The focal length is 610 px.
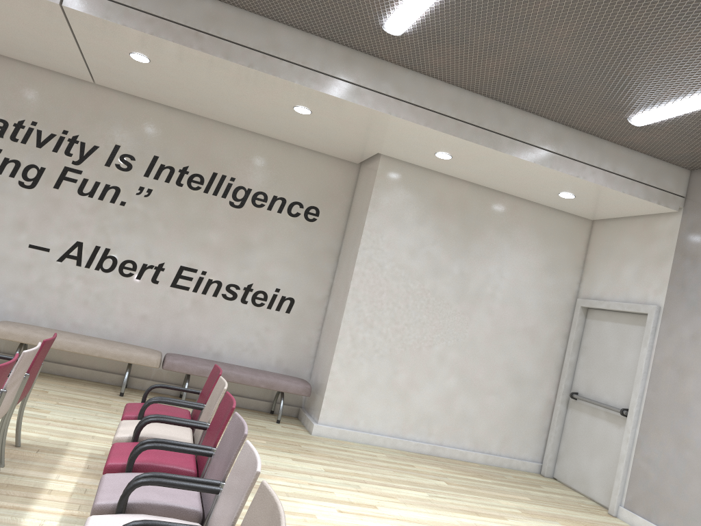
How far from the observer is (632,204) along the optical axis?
707 centimetres

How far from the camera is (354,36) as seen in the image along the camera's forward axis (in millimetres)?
5551

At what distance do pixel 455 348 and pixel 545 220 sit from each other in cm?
213

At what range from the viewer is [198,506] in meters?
2.94

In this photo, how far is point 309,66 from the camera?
571cm

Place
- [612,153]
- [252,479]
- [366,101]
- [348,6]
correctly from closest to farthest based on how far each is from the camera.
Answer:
[252,479] < [348,6] < [366,101] < [612,153]

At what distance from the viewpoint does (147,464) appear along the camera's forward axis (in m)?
3.37

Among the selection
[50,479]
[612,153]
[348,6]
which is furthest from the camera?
[612,153]

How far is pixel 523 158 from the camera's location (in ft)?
20.8

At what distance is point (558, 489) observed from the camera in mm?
7452

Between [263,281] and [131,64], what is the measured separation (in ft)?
10.0

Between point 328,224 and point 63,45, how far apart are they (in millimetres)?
3726

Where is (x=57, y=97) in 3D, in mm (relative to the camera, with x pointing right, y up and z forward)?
(-3508, 1989, 7277)

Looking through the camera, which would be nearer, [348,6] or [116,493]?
[116,493]

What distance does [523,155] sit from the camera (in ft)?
20.8

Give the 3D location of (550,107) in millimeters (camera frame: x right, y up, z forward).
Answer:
(2011, 1568, 6119)

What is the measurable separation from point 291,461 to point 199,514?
3.08 meters

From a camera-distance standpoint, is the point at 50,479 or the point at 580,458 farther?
the point at 580,458

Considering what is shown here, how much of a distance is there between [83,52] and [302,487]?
190 inches

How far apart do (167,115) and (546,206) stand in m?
5.10

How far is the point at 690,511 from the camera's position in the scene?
5.92 metres

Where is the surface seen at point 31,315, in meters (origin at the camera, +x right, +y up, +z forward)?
(-3.79, -0.61, 7.20)

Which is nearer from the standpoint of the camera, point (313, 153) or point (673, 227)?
point (673, 227)
